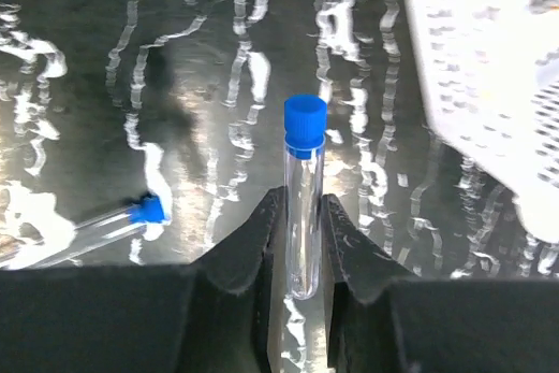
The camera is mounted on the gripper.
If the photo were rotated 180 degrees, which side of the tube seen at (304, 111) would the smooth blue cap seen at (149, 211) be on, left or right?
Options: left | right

right

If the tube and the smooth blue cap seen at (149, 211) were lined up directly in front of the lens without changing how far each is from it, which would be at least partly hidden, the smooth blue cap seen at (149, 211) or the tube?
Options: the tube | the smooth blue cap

the smooth blue cap

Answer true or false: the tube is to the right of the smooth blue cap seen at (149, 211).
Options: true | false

true

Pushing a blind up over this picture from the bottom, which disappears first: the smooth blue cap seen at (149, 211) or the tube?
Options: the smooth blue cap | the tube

the smooth blue cap

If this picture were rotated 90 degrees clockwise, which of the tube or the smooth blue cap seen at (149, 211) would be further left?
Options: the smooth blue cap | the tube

the smooth blue cap

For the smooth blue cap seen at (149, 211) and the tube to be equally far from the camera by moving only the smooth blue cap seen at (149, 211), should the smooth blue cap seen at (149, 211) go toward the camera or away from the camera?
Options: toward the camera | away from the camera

toward the camera

